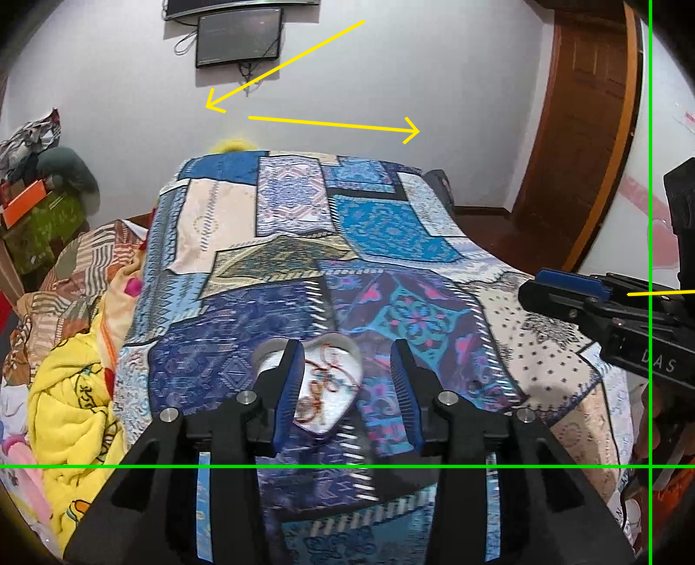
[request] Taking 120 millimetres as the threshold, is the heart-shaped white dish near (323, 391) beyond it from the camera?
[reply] Yes.
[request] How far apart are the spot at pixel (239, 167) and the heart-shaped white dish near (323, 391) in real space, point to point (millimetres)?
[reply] 613 millimetres.
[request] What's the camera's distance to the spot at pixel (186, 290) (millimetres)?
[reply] 323 millimetres.
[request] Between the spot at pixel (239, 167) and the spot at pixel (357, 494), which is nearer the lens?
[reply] The spot at pixel (357, 494).
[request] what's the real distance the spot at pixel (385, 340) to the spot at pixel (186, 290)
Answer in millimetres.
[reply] 273 millimetres.
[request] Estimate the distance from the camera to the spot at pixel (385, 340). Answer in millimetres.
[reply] 276 millimetres.
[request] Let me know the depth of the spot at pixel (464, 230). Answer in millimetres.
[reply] 1755 millimetres.
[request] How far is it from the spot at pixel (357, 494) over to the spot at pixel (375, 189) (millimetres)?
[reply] 672 millimetres.
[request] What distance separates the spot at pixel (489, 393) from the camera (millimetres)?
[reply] 258 millimetres.
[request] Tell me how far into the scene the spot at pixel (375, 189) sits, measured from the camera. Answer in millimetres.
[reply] 686 millimetres.
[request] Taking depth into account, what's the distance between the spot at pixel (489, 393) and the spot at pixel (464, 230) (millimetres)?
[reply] 1707 millimetres.
